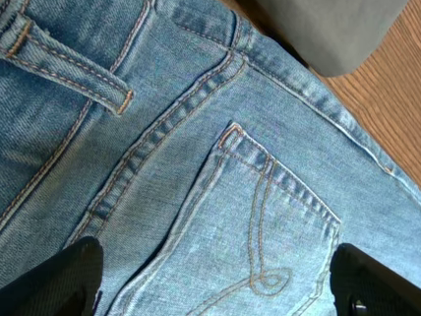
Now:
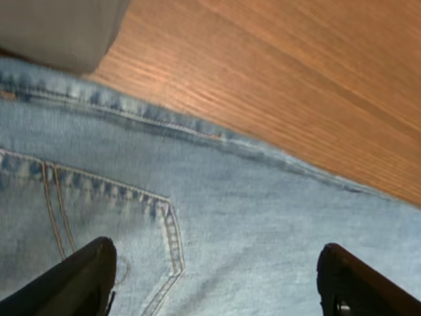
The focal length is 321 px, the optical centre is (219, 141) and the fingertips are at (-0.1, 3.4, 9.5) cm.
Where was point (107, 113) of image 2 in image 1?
[327, 121]
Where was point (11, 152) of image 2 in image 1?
[249, 135]
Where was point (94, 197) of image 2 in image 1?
[292, 201]
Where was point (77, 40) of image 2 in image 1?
[352, 44]
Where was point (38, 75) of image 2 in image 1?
[288, 64]
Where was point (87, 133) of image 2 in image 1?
[313, 136]
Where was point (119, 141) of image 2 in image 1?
[332, 152]
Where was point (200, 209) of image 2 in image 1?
[355, 237]
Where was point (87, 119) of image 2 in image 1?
[320, 122]
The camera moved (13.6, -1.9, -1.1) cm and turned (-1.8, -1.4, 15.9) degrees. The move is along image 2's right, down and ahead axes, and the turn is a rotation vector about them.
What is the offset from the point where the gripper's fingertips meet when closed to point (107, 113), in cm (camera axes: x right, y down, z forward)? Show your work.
In image 1: (327, 121)
Lens distortion: small
Without the rotation = (327, 121) rotated by (1.8, 1.4, -15.9) degrees = (325, 80)
Parallax in x = 325 - 107 = 218 px
Pixels from centre = 325 - 219 = 106 px
Depth = (focal length * move right - pixels from centre * move ahead) / parallax = (321 * 13.6 - 106 * (-1.1)) / 218 = (4365.6 - (-116.6)) / 218 = 4482.2 / 218 = 20.6 cm
Right of the camera = (x - centre x) * depth / focal length = (107 - 219) * 20.6 / 321 = -7.2 cm
Down from the camera = (y - centre y) * depth / focal length = (113 - 141) * 20.6 / 321 = -1.8 cm
From the fingertips = (right, down, depth) - fingertips = (-7.2, -1.8, 20.6) - (-0.1, 3.4, 9.5) = (-7.1, -5.2, 11.1) cm
If I closed now, would that point be between the fingertips? no
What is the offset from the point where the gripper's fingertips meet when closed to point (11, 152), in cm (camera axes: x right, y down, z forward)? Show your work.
In image 1: (249, 135)
Lens distortion: small
Without the rotation = (249, 135) rotated by (1.8, 1.4, -15.9) degrees = (253, 116)
Parallax in x = 253 - 11 = 242 px
Pixels from centre = 253 - 219 = 34 px
Depth = (focal length * move right - pixels from centre * move ahead) / parallax = (321 * 13.6 - 34 * (-1.1)) / 242 = (4365.6 - (-37.4)) / 242 = 4403 / 242 = 18.2 cm
Right of the camera ≈ -12.0 cm
Down from the camera ≈ 0.6 cm
From the fingertips = (right, down, depth) - fingertips = (-12.0, 0.6, 18.2) - (-0.1, 3.4, 9.5) = (-11.9, -2.8, 8.7) cm
If I closed now, would that point be between the fingertips? no
